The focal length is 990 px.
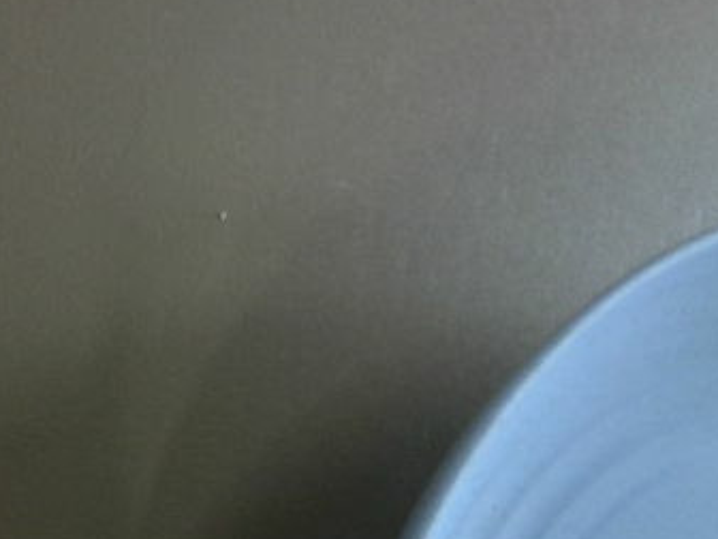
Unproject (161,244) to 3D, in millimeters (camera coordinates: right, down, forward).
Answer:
(-35, -4, 173)

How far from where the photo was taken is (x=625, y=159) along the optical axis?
23.0 cm

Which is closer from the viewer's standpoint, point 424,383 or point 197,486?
point 197,486

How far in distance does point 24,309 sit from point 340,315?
6.0 cm

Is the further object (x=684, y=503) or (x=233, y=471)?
(x=684, y=503)

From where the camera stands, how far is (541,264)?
0.215m

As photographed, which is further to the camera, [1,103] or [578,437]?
[578,437]

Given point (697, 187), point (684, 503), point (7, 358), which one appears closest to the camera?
point (7, 358)

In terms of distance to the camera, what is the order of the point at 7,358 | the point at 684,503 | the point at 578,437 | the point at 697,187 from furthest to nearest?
the point at 697,187, the point at 684,503, the point at 578,437, the point at 7,358

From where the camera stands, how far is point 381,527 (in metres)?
0.189

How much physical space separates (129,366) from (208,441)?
2.0 centimetres

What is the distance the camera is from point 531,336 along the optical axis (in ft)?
0.694

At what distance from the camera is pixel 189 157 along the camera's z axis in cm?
17.8

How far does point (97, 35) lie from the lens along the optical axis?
17.2 cm

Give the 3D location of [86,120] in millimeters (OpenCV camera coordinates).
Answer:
(-46, -25, 169)

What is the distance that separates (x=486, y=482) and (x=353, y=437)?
0.093 ft

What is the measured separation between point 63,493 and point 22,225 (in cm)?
4.5

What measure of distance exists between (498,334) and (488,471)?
0.042 metres

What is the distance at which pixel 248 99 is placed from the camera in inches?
7.29

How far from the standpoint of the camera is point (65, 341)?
0.533 ft

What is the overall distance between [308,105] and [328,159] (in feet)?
0.035

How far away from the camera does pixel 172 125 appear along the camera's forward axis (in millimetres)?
177

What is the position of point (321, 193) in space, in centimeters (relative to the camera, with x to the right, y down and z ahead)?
(-0.7, -1.4, 19.1)
